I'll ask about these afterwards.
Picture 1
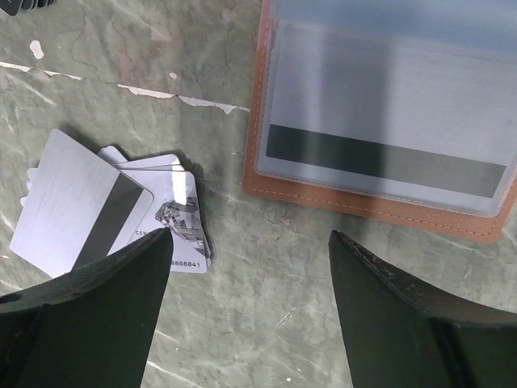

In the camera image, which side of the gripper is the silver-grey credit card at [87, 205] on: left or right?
left
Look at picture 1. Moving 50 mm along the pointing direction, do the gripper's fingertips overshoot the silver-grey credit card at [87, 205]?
yes
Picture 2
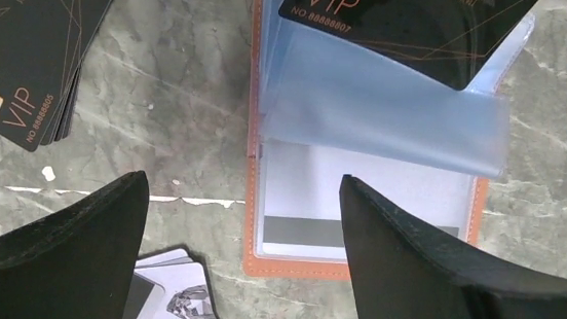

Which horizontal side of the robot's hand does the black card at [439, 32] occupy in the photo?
right
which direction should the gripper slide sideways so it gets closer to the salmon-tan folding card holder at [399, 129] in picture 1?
right
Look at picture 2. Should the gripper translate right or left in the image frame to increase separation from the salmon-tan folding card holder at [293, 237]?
left
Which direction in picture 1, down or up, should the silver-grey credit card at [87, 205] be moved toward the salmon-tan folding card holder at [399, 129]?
up
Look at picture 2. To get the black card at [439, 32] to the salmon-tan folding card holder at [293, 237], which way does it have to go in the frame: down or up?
down
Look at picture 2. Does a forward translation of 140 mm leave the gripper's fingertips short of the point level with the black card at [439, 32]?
no
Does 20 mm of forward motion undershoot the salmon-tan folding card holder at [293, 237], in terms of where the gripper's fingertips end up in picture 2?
no
